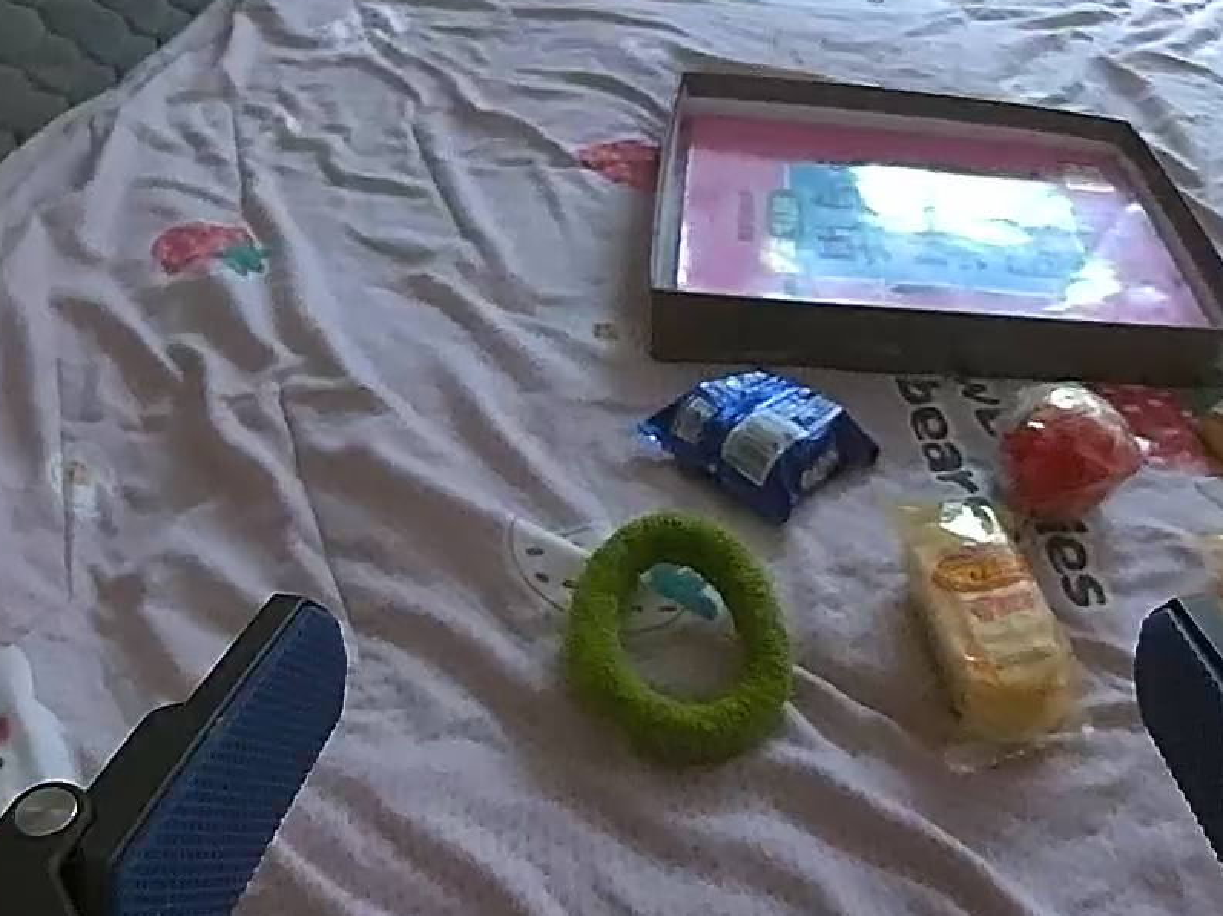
Of the red snack at column 1073, row 451 and the fuzzy green scrunchie at column 665, row 728, which is smaller once you account for perspective?
Answer:
The red snack
Keeping the yellow snack pack at column 996, row 637 where it is, which way must the fuzzy green scrunchie at column 665, row 728 be moved to reach it, right or left?
Answer:
Right
Picture-wise, does getting the yellow snack pack at column 996, row 637 to the red snack at column 1073, row 451 require moving it down or up?
Answer:
Up
